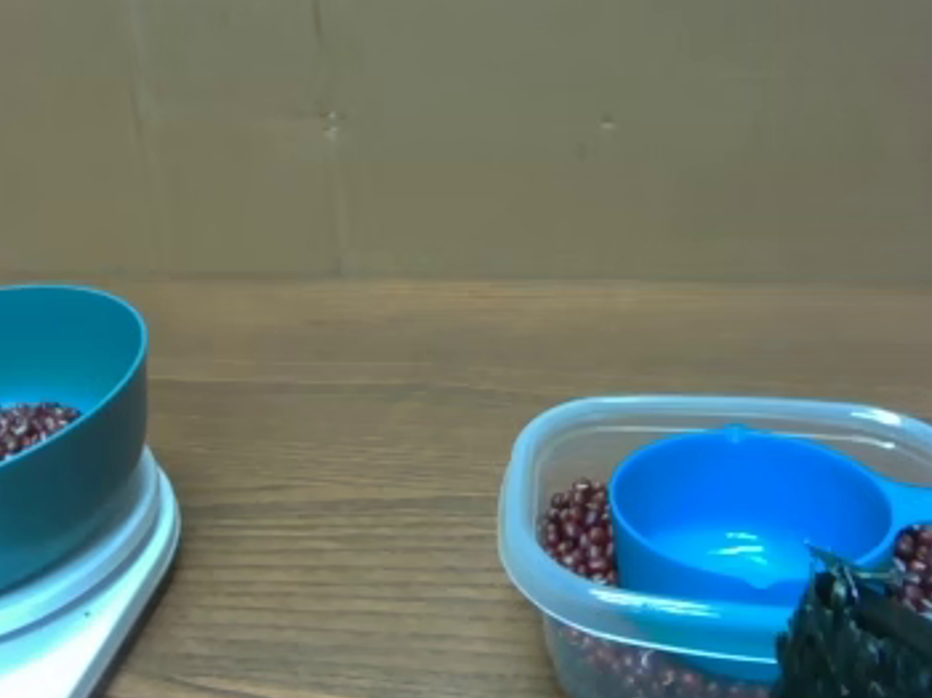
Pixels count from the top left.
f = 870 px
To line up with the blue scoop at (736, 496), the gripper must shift right.
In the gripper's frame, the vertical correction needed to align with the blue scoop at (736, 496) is 12.7 cm down.
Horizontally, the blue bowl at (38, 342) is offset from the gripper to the left.
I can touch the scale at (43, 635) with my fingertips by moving 12.4 cm to the left, 17.4 cm down and 16.4 cm forward.
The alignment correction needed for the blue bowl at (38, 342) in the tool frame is 16.4 cm to the left and 12.0 cm down.
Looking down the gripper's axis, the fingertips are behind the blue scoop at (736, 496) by 18.7 cm.
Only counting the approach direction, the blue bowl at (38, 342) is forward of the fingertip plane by 29.5 cm.
